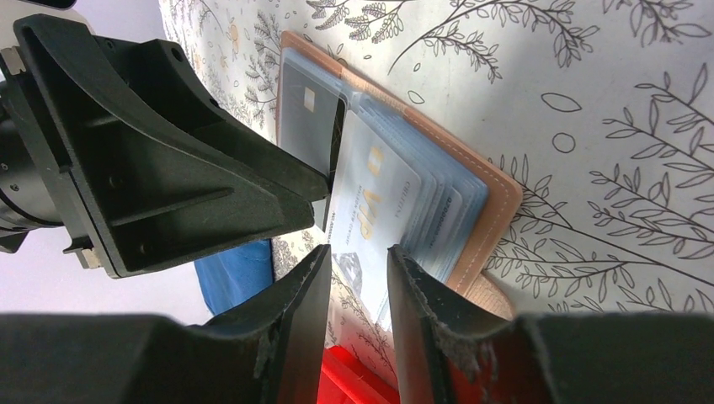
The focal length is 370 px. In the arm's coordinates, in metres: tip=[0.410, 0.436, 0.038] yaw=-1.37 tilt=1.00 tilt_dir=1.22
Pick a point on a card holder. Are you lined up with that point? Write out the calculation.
Card holder: pixel (471, 285)
Where the gripper would land, going straight down: (387, 239)
Gap right in the picture ≈ 0.037 m
Gap up in the picture ≈ -0.009 m
Picture right, in the arm's axes = (cos(yaw), sin(yaw)) = (cos(-1.37), sin(-1.37)) = (0.199, -0.980)
Picture up, in the arm's axes = (-sin(yaw), cos(yaw)) = (0.980, 0.199)
Move = gap right × picture right + gap up × picture up = 0.037 × (0.199, -0.980) + (-0.009) × (0.980, 0.199) = (-0.001, -0.038) m
Target = tip + move = (0.410, 0.436) + (-0.001, -0.038) = (0.409, 0.398) m
Distance to move = √((-0.001)² + (-0.038)²) = 0.038 m
Lined up (within 0.02 m)? 0.038 ≥ 0.02, so no
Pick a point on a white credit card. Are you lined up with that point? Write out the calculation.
White credit card: pixel (378, 183)
Where the gripper would land, going straight down: (387, 239)
Gap right in the picture ≈ -0.006 m
Gap up in the picture ≈ 0.024 m
Picture right, in the arm's axes = (cos(yaw), sin(yaw)) = (cos(-1.37), sin(-1.37)) = (0.199, -0.980)
Picture up, in the arm's axes = (-sin(yaw), cos(yaw)) = (0.980, 0.199)
Move = gap right × picture right + gap up × picture up = -0.006 × (0.199, -0.980) + 0.024 × (0.980, 0.199) = (0.022, 0.011) m
Target = tip + move = (0.410, 0.436) + (0.022, 0.011) = (0.432, 0.447) m
Distance to move = √(0.022² + 0.011²) = 0.025 m
Lined up (within 0.02 m)? 0.025 ≥ 0.02, so no
